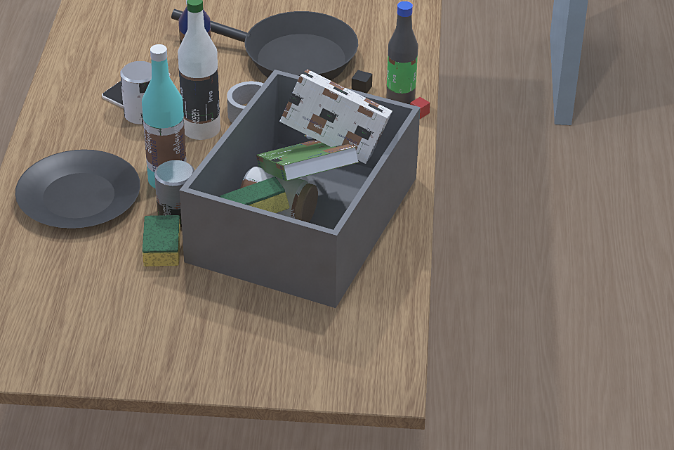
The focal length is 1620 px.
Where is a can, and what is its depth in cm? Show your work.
Pixel: (135, 89)
Edges: (135, 61), (135, 124)
Span in the image = 124 - 61 = 63 px
True span ~ 12.5 cm
Distance = focal length * true span / span in the image = 1620 * 12.5 / 63 = 321.4 cm
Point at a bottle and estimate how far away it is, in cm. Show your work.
Pixel: (162, 116)
Edges: (143, 117), (182, 114)
Span in the image = sqrt((182 - 143)**2 + (117 - 114)**2) = 39 px
True span ~ 7.3 cm
Distance = focal length * true span / span in the image = 1620 * 7.3 / 39 = 303.2 cm
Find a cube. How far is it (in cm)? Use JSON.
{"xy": [361, 81], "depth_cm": 332.9}
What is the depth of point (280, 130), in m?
3.19
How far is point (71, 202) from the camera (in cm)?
306.6
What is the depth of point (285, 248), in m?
2.82
